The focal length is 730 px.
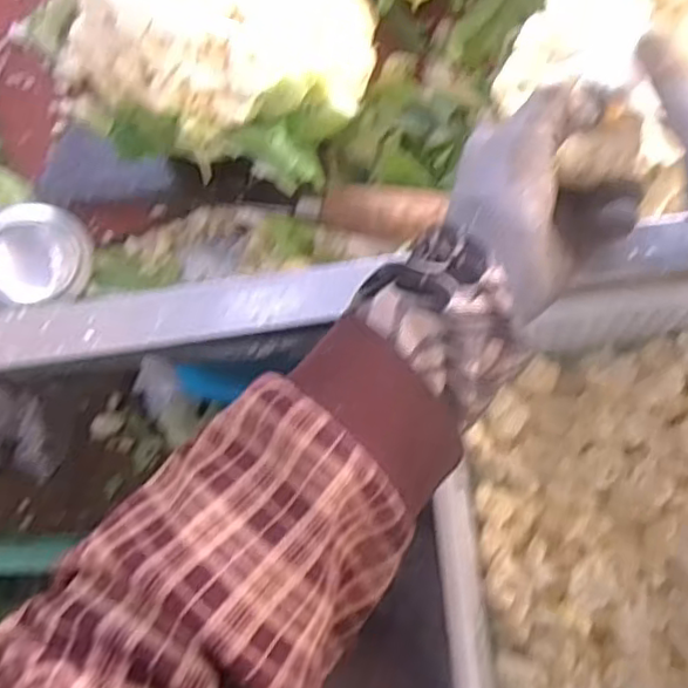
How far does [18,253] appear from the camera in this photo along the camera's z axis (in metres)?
0.461

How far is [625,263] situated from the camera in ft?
1.212

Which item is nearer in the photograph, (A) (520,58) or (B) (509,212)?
(B) (509,212)

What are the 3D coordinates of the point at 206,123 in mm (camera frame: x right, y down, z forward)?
(-68, -116, 386)

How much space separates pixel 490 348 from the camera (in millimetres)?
305

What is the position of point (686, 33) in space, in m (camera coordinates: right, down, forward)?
(0.191, -0.173, 0.362)

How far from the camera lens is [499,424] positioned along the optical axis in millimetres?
709

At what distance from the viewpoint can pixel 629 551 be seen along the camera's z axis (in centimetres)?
65.7

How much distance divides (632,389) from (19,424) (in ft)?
2.153

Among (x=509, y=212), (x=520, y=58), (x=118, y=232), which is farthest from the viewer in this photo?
(x=118, y=232)

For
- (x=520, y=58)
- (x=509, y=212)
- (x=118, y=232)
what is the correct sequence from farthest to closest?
(x=118, y=232) > (x=520, y=58) > (x=509, y=212)

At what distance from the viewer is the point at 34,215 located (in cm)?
48.6

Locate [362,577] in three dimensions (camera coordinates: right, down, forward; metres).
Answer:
(0.011, 0.093, 0.319)

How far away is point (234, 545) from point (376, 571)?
2.68 inches

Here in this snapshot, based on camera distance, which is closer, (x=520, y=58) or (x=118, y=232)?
(x=520, y=58)

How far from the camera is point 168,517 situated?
11.59 inches

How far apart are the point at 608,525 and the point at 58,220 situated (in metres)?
0.513

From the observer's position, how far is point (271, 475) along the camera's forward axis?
29.0 cm

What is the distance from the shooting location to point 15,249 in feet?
1.512

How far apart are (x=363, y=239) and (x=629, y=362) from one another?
0.363 meters

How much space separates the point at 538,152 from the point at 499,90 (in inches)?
3.42

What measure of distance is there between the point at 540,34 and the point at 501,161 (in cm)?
11.0
